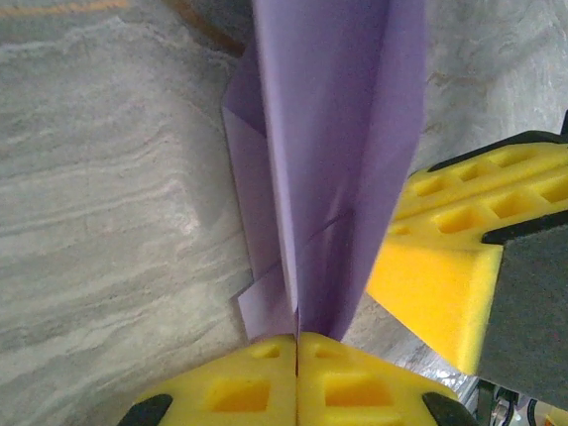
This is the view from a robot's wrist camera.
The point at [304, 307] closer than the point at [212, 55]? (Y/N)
N.
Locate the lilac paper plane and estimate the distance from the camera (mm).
[336, 139], 94mm
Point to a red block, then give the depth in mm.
I can't answer that: there isn't a red block in the photo.
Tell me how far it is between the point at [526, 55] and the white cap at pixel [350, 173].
This photo doesn't show any white cap.
